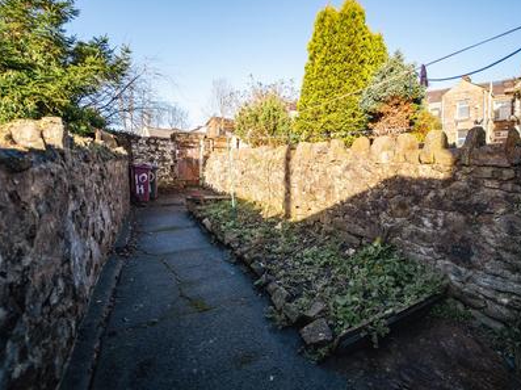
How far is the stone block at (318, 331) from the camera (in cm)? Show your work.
Edges: (302, 340), (330, 326)
Physical size: about 27.6 cm
Size in pixels = sqrt((330 - 302)^2 + (340 - 326)^2) = 31 px
Focal length: about 280 px
Depth = focal length * physical size / size in pixels = 280 * 27.6 / 31 = 249.3 cm
